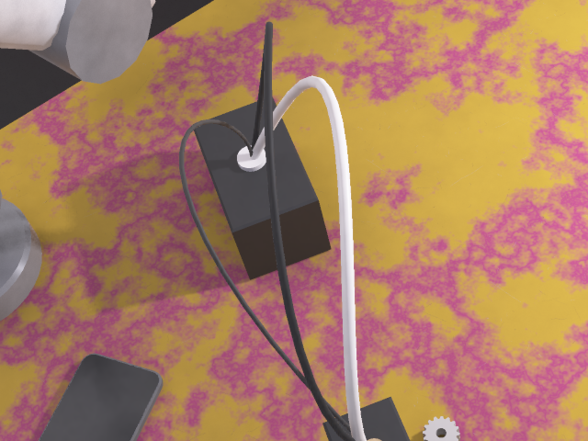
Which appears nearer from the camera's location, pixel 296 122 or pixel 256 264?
pixel 256 264

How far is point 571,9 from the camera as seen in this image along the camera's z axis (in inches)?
41.64

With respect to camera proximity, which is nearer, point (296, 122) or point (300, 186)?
point (300, 186)

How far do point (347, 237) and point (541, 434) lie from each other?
268 millimetres

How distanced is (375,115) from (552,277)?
242mm

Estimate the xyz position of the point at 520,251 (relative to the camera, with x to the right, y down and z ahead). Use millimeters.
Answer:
(193, 26, 910)

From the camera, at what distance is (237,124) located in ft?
3.087

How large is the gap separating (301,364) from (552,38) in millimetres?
562

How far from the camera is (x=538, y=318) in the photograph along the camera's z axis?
871 mm

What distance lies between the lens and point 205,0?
99.97 inches

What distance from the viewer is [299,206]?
0.880 meters

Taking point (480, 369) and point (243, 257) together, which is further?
point (243, 257)

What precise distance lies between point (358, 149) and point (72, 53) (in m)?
0.275

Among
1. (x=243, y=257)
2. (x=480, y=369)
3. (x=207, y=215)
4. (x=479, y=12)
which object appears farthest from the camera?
(x=479, y=12)

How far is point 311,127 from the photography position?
1.028 meters

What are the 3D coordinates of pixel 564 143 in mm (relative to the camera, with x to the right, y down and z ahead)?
(245, -69, 966)

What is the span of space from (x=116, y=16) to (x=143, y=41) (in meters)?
0.051

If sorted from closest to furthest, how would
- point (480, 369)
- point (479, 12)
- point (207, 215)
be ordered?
point (480, 369)
point (207, 215)
point (479, 12)

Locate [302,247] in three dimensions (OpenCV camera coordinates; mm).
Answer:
(8, 23, 925)

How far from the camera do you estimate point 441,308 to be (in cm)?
89.1

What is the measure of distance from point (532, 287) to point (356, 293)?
0.484 feet

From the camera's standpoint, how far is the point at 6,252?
3.146 ft

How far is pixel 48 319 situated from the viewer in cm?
95.2
